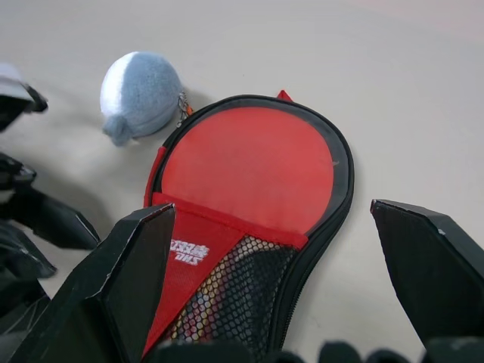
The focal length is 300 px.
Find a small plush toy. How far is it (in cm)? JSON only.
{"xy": [141, 90], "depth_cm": 25.5}
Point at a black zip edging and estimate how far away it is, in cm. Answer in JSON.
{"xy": [296, 275], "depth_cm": 19.7}
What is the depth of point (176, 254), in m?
0.203
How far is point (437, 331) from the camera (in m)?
0.069
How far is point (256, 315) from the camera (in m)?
0.177
